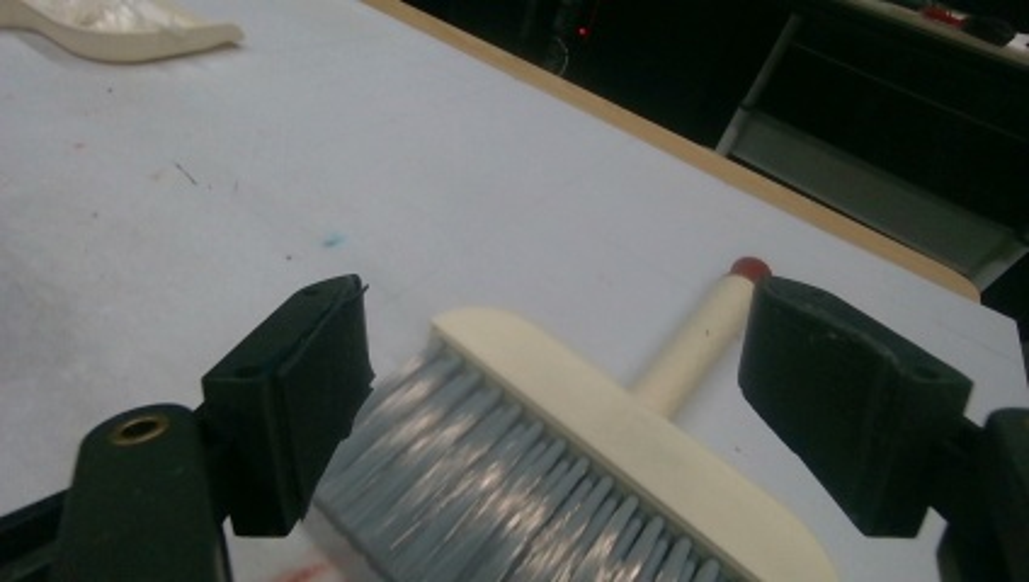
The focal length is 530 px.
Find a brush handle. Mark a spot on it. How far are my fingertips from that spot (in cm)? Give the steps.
Where the fingertips would meet: at (555, 321), depth ≈ 11.2 cm
Brush handle: at (709, 331), depth ≈ 25.4 cm
Ahead = object depth - fingertip depth = 25.4 - 11.2 = 14.2 cm
Right of the fingertips ≈ 8.6 cm
Down from the fingertips ≈ 1.3 cm
Total distance = √(ahead² + right² + down²) = √(14.2² + 8.6² + 1.3²) = 16.7 cm
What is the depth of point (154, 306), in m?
0.20
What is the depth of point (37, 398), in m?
0.17
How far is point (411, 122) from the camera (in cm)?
35.7
